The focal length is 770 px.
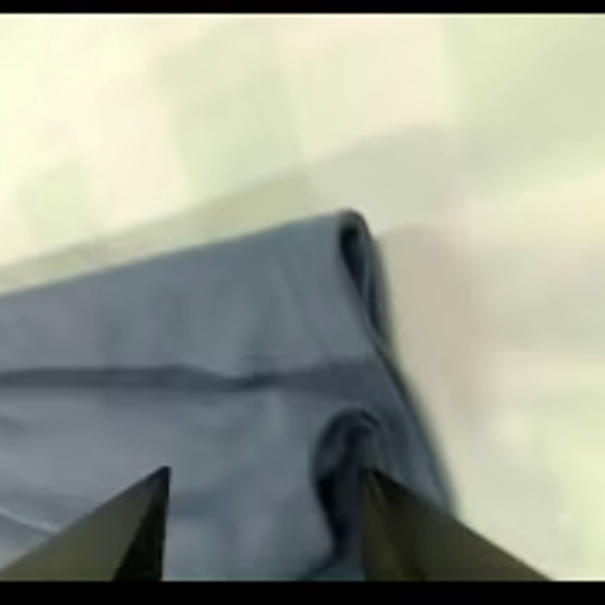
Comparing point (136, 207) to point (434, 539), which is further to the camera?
point (136, 207)

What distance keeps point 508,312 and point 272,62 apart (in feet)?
0.261

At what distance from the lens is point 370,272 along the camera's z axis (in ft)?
0.597

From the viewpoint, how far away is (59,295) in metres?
0.247

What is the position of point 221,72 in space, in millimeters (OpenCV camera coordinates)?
(-20, -57, 194)

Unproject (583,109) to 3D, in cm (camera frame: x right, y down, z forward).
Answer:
(5.1, -3.5, 14.6)

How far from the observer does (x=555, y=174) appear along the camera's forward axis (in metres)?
0.152

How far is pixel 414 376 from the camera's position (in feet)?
0.610

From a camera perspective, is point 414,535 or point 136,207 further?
point 136,207

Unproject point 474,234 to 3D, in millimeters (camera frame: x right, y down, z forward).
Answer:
(36, -14, 166)

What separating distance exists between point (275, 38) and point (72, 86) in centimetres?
7.8

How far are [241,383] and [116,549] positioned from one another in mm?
78

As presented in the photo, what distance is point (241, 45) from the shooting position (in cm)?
18.9

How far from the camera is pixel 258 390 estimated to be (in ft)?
0.691

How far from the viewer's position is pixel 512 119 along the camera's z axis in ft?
0.506

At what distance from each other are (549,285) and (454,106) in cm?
4.1

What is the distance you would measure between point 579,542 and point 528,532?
11mm

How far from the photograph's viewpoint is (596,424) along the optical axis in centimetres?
16.3

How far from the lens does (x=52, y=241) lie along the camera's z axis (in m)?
0.258

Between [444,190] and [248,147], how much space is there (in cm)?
5.4
